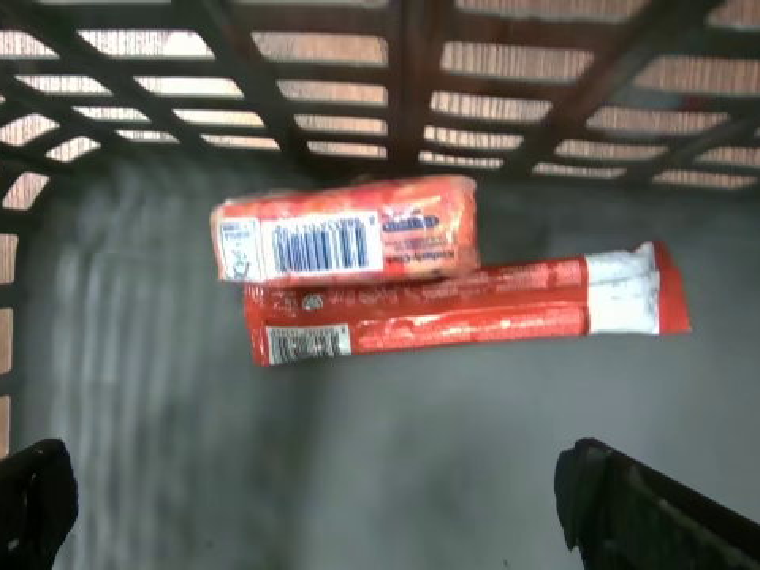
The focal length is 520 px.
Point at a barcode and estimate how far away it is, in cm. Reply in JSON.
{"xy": [300, 342], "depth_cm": 19.4}
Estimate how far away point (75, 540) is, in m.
0.221
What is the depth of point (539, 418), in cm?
19.1
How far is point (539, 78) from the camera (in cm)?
10.3
